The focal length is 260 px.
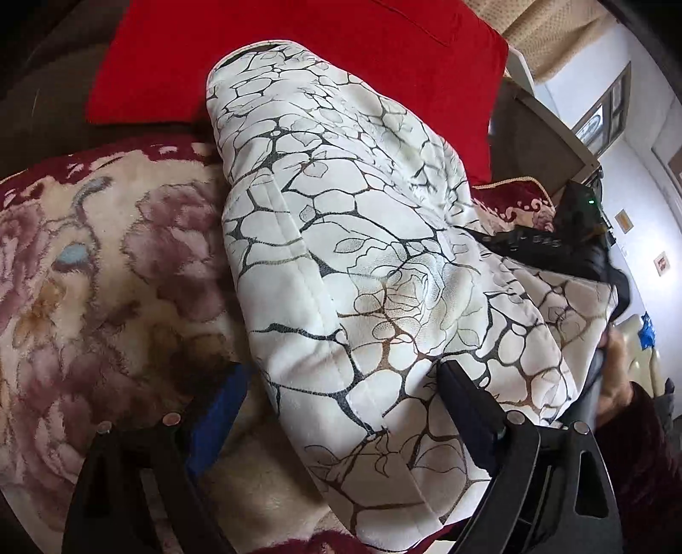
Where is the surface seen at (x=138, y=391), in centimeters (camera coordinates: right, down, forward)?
(-9.7, 4.8, 9.0)

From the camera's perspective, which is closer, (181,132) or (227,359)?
(227,359)

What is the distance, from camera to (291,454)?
0.104 meters

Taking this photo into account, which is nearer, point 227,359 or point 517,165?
point 227,359

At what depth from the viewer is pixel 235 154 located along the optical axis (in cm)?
14.5

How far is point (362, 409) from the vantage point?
0.089m

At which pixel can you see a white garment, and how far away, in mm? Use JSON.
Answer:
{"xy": [362, 239], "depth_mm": 116}

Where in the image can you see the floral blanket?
(107, 256)

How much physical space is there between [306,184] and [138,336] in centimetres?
11.7

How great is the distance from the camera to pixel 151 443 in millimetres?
54

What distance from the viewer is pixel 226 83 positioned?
0.174 m

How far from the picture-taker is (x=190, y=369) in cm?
11.0

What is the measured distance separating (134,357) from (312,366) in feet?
0.305

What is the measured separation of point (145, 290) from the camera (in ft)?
0.387

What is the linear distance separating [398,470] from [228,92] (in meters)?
0.293

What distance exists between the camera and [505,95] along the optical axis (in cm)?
61.6

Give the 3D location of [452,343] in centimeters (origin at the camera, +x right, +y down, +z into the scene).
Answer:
(5.5, 2.6, 12.1)

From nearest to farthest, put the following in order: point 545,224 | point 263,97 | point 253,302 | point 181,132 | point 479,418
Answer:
point 479,418 → point 253,302 → point 263,97 → point 181,132 → point 545,224

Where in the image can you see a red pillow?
(377, 50)

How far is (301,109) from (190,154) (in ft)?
0.416
